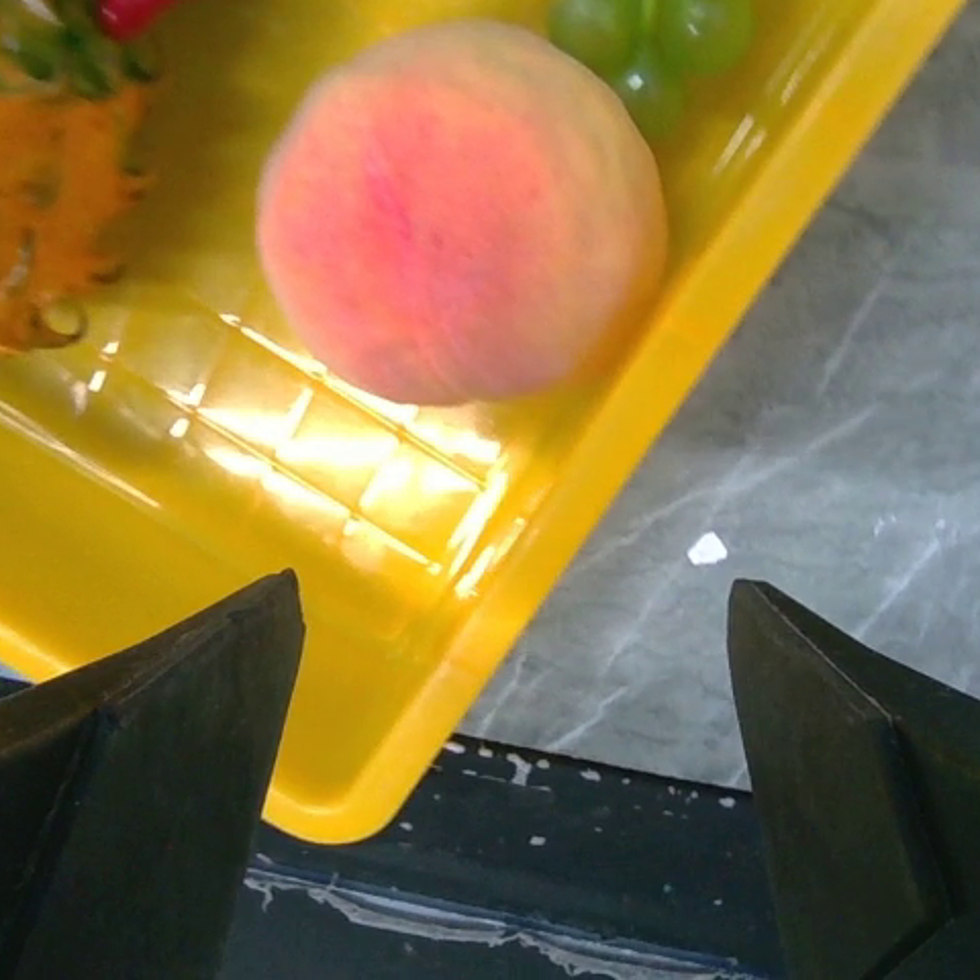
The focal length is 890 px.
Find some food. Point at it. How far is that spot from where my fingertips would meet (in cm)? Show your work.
Where the fingertips would meet: pixel (514, 597), depth ≈ 14.9 cm
Food: pixel (458, 194), depth ≈ 14.4 cm
Forward = object depth − fingertip depth = 14.4 − 14.9 = -0.5 cm
Right of the fingertips ≈ -0.9 cm
Down from the fingertips ≈ -6.6 cm
Straight-line distance = √(forward² + right² + down²) = √((-0.5)² + (-0.9)² + (-6.6)²) = 6.7 cm
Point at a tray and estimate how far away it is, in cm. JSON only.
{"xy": [156, 464], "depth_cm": 24.5}
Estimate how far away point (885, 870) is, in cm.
8.0
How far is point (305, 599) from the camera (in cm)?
25.1
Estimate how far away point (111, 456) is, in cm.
24.5
